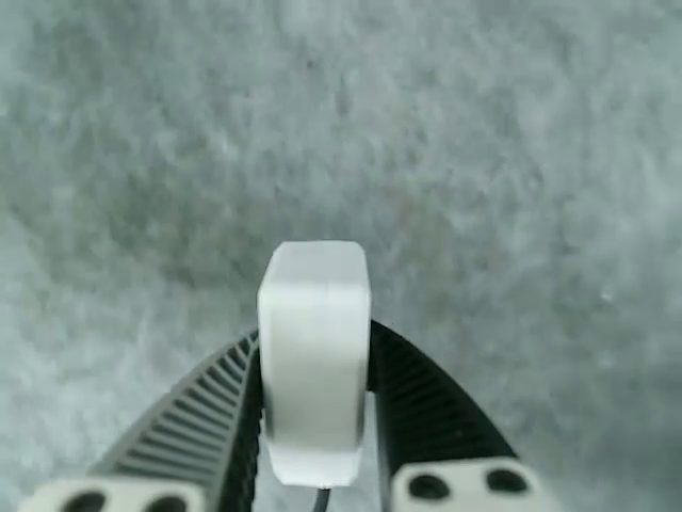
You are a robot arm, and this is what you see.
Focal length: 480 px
The distance between the lens and the surface at (532, 448) is 0.146 metres.
The distance between the lens and the surface at (209, 240) is 0.124 metres.
The distance between the lens and the surface at (627, 412) is 0.139 metres.
The distance between the lens and the surface at (148, 358) is 0.138 metres.
The distance between the lens and the surface at (346, 70) is 0.108 metres.
The distance between the lens and the surface at (517, 491) is 0.073 metres.
The depth of the surface at (659, 374) is 0.133 metres.
